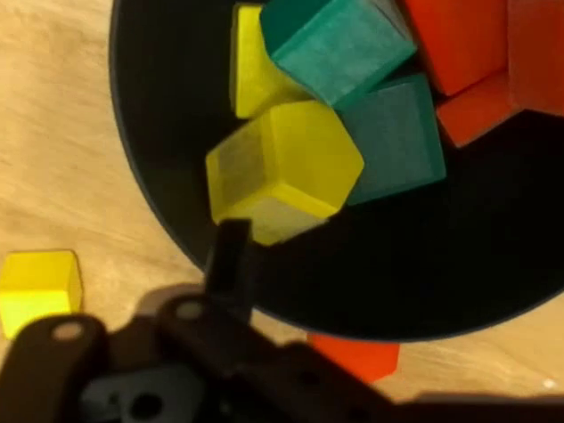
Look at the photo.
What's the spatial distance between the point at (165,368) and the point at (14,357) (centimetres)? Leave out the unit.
2.3

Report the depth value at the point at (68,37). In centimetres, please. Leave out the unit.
25.2

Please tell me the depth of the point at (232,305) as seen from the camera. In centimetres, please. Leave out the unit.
12.2

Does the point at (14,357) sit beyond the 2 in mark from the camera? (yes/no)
Yes

